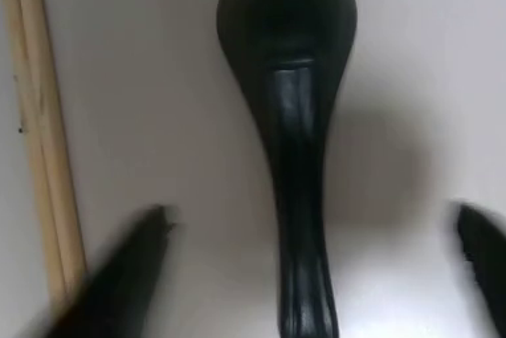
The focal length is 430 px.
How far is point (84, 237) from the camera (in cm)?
18.4
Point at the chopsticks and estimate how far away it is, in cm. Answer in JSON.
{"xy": [45, 159], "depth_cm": 17.4}
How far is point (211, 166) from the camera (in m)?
0.17
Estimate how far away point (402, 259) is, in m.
0.18
